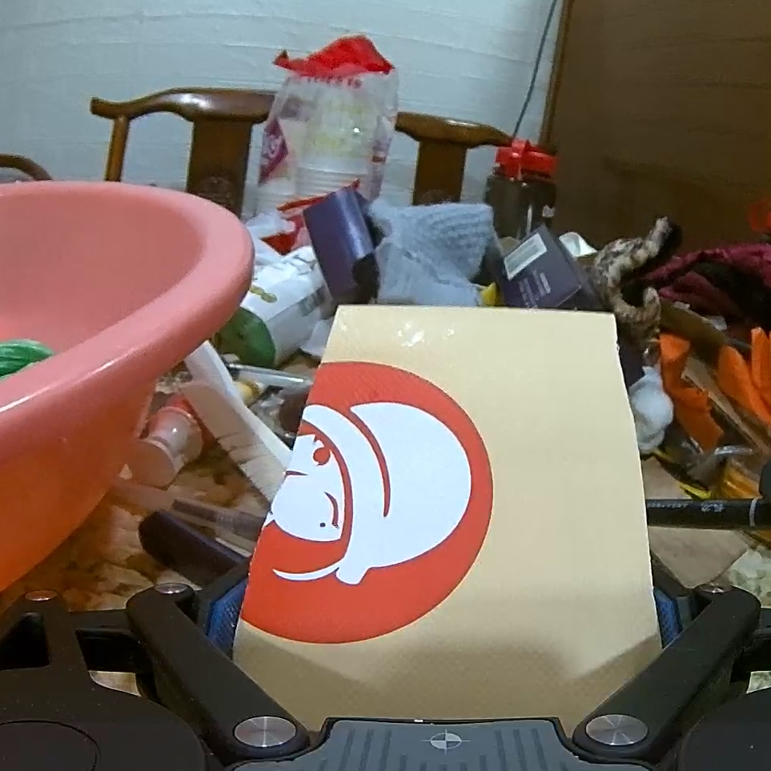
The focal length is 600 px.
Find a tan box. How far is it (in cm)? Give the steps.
Pixel: (450, 559)
Opposite edges: (271, 517), (644, 515)
Size in the image = √((644 - 271)² + (517 - 515)²) = 373 px
True size ≈ 7.6 cm
Depth = focal length · true size / size in the image = 600 · 7.6 / 373 = 12.2 cm
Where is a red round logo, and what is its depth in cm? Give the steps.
Pixel: (375, 530)
Opposite edges: (283, 483), (478, 550)
Size in the image = √((478 - 283)² + (550 - 483)²) = 206 px
True size ≈ 4.2 cm
Depth = focal length · true size / size in the image = 600 · 4.2 / 206 = 12.2 cm
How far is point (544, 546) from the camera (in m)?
0.113
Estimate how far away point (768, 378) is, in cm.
26.4
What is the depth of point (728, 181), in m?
0.836
